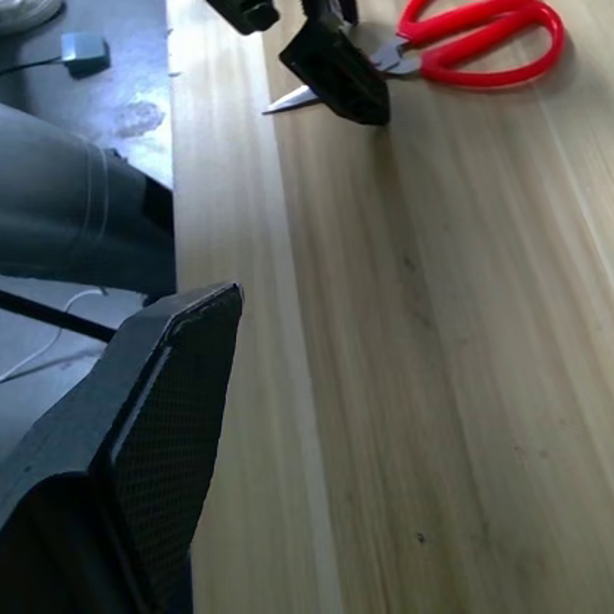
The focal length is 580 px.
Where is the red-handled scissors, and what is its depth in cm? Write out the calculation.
Position in the image: (505, 15)
Endpoints: (405, 12), (564, 38)
Apparent span = sqrt((564 - 405)^2 + (38 - 12)^2) = 161 px
Real span ≈ 8.8 cm
Distance = focal length * real span / apparent span = 580 * 8.8 / 161 = 31.7 cm
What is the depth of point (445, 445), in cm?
22.6
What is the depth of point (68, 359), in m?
0.945
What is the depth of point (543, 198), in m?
0.272
